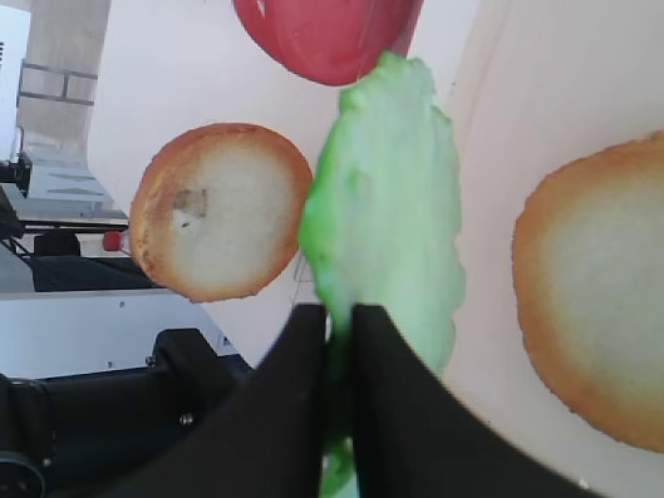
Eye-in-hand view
Compute the depth of point 48,0 in camera coordinates. Give it in centimetres.
Approx. 369.3 cm.
For this image, determine the depth of point 208,213. Give it in centimetres.
Approx. 29.8 cm.
point 192,390 further from lens than point 62,339
Reply YES or NO.
NO.
I need to know if point 455,104 is closer than 10 cm to the camera. Reply YES or NO.
NO.
